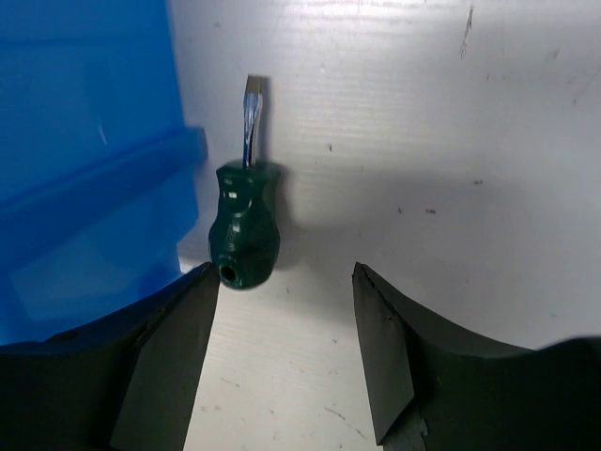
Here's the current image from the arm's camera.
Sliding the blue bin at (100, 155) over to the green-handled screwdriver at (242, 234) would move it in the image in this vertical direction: down.
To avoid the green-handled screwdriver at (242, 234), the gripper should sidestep right.
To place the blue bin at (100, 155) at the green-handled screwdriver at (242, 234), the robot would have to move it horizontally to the right in the image.
